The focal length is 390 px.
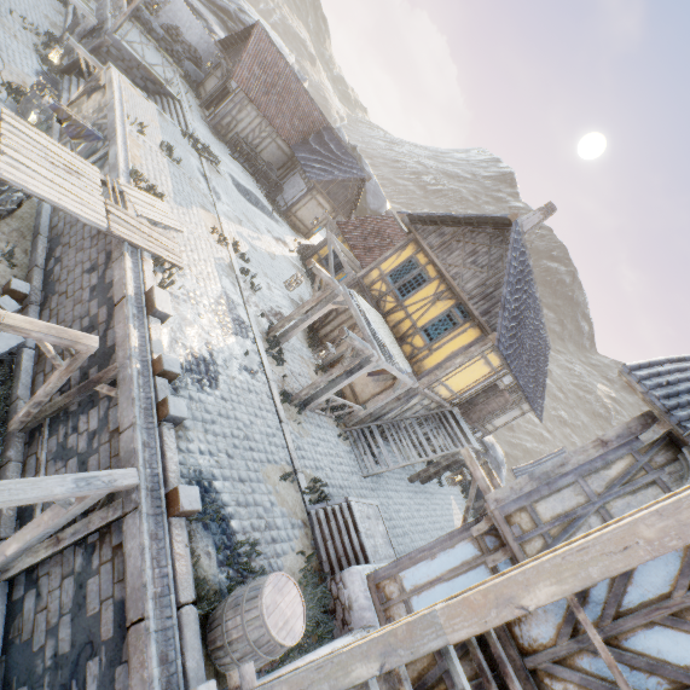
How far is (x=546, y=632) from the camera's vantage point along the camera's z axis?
3642 mm

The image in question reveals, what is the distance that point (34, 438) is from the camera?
7.88 meters

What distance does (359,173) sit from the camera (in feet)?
81.2

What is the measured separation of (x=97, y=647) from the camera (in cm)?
551

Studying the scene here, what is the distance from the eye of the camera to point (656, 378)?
5.88 m

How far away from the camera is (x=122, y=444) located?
6.65 m

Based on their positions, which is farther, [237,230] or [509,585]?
[237,230]

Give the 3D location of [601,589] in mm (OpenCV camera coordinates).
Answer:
(2326, 2208, 3542)

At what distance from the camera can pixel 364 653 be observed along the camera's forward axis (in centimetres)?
347

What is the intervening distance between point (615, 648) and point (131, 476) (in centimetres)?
619

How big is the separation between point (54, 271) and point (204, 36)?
23.3 m

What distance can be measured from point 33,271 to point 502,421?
70.1ft

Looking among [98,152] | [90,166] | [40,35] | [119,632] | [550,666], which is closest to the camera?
[550,666]

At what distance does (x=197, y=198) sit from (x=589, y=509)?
1551 centimetres

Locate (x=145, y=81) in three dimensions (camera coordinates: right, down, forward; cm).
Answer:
(-1056, -1399, 2024)

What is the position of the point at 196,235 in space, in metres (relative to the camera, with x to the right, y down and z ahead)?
(-5.02, -3.74, 13.05)

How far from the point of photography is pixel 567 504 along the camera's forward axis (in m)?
6.11

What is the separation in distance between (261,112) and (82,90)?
10413 mm

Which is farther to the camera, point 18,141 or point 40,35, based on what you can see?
point 40,35

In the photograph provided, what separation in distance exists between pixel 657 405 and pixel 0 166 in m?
11.9

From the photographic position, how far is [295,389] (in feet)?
40.7

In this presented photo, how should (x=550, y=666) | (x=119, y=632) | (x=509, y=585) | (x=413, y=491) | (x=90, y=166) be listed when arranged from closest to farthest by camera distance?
(x=509, y=585) < (x=550, y=666) < (x=119, y=632) < (x=90, y=166) < (x=413, y=491)

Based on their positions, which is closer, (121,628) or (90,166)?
(121,628)
